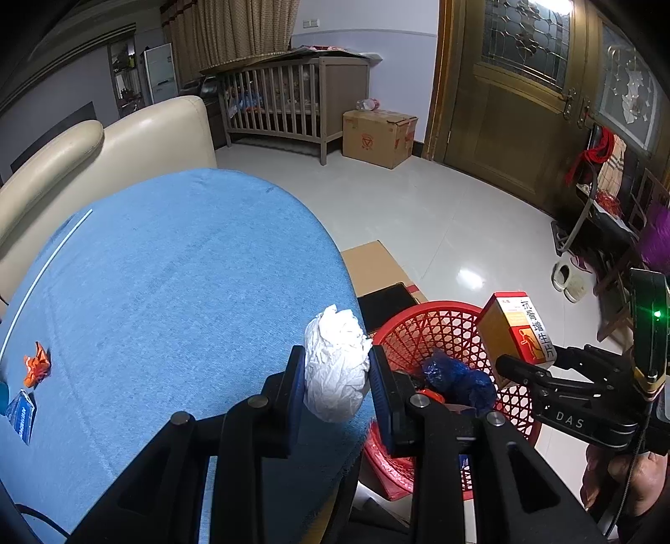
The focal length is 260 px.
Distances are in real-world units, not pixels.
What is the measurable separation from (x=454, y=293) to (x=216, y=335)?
1022mm

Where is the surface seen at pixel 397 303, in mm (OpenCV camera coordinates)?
(115, 30, 461)

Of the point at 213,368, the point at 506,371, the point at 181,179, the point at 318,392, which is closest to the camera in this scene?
the point at 318,392

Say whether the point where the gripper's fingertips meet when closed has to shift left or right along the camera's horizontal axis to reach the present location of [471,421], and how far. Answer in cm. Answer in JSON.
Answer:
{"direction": "right", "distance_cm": 4.5}

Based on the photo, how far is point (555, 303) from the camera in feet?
3.218

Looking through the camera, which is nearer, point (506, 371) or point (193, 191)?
point (506, 371)

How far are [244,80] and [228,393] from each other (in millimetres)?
2375

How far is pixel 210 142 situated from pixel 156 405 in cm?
88.8

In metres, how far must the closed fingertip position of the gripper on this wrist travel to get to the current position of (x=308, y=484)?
0.111

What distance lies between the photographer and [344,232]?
128.1 cm

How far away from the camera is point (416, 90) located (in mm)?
1550

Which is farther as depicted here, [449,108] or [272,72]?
[449,108]

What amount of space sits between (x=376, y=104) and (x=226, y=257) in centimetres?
211.1

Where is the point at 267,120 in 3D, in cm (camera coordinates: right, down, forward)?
(-55.8, -139.1, 177.6)

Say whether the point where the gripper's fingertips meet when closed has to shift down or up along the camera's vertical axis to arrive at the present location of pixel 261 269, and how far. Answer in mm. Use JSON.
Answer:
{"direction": "up", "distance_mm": 54}

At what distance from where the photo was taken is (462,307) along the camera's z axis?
0.303m

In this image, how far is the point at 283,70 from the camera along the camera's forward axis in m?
1.340

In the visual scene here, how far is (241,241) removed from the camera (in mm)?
308

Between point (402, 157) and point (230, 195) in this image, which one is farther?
point (402, 157)

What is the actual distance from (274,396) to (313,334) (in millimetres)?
40

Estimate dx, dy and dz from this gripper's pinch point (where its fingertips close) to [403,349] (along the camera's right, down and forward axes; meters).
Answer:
(0.094, 0.050, 0.202)

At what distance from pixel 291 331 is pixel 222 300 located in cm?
8.4

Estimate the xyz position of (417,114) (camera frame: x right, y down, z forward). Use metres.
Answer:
(0.690, -1.430, 1.703)

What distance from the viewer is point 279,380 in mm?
89

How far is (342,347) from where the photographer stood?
0.107 meters

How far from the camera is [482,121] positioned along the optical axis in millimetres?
1454

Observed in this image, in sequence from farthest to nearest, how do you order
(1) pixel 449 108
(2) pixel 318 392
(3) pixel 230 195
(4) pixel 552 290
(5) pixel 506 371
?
(1) pixel 449 108, (4) pixel 552 290, (3) pixel 230 195, (5) pixel 506 371, (2) pixel 318 392
